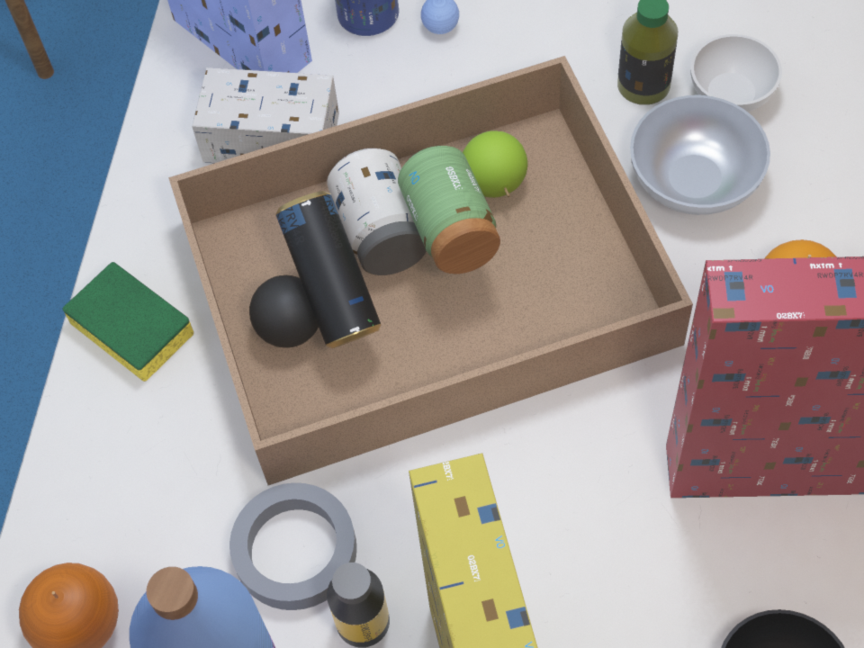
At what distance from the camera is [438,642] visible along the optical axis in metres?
1.194

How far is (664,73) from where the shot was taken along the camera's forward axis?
56.80 inches

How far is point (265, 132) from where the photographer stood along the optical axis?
4.634 feet

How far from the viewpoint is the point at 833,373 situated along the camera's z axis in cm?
106.4

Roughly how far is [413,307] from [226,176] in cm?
21.8

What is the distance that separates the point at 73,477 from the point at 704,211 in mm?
628

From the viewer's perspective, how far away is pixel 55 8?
100.68 inches

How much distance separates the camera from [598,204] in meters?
1.418

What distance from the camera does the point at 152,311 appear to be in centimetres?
135.2

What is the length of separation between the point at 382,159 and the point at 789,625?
55.6 cm

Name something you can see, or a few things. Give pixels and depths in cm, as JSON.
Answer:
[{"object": "bowl", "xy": [699, 154], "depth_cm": 144.0}, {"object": "ball", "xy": [283, 312], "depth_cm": 130.4}]

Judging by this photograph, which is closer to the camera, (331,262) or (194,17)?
(331,262)

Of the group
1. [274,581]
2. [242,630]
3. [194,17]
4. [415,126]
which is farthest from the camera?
[194,17]

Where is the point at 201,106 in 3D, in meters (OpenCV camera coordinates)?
(-0.226, -0.213, 1.428)

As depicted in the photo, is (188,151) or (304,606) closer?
(304,606)

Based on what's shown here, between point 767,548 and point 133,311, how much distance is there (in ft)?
1.994

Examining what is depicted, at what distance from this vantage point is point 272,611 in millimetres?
1234

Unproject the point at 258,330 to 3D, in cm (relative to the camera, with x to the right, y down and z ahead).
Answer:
(-15.7, 0.6, 132.1)
